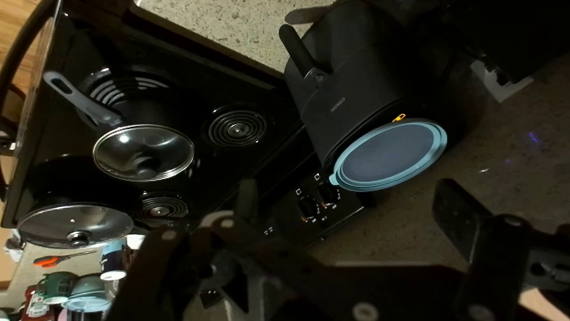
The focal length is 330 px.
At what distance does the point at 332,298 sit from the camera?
2.84 inches

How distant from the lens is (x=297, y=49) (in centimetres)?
61.9

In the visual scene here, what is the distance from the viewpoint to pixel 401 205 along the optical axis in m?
0.792

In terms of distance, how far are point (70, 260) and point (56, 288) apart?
0.194 metres

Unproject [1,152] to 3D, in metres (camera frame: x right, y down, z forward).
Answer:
(-1.276, -0.038, 1.459)

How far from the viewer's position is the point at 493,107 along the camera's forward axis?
0.683 meters

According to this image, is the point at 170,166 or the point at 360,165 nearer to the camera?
the point at 360,165

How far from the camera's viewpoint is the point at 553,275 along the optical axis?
11.3 cm

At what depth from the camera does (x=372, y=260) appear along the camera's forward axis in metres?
0.827

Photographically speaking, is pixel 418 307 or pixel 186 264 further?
pixel 186 264

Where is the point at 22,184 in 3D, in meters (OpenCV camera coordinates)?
(-0.654, 0.058, 0.808)

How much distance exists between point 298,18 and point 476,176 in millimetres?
500

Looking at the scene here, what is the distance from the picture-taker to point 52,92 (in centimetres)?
61.2

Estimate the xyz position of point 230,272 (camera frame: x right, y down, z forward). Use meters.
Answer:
(-0.020, 0.040, 0.118)

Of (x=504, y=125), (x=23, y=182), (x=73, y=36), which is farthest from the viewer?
(x=23, y=182)

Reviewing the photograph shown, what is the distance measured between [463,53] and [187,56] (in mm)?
598

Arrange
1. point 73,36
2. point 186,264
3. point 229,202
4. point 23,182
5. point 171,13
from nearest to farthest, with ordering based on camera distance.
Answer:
point 186,264
point 73,36
point 171,13
point 23,182
point 229,202

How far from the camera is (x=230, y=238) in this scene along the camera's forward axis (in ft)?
0.351

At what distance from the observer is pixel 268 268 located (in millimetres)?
87

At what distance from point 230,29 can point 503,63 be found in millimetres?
495

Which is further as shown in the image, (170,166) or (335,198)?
(335,198)

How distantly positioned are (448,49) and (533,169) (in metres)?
0.308

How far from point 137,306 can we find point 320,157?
1.869 feet
